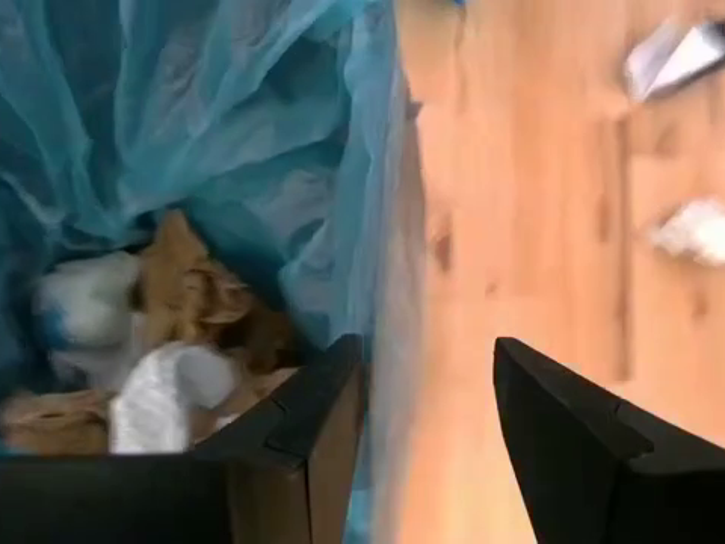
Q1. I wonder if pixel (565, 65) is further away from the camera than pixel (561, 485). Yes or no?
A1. yes

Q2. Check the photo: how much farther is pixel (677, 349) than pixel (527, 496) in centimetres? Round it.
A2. 25 centimeters

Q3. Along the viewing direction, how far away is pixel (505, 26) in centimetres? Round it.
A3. 37 centimeters

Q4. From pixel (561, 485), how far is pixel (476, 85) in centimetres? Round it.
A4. 35 centimeters

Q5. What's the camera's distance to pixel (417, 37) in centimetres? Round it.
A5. 37 centimeters

